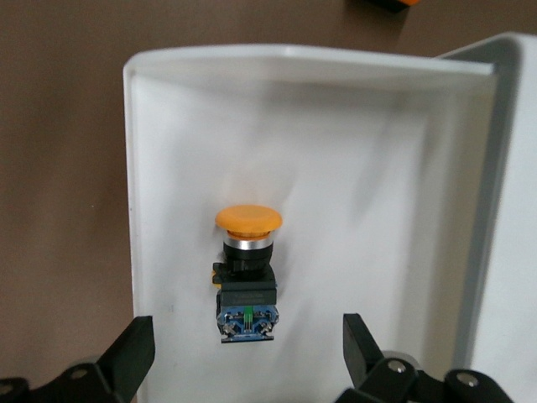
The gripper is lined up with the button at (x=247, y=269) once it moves 0.2 centimetres left and 1.9 centimetres up.
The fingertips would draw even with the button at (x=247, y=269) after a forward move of 2.5 centimetres.
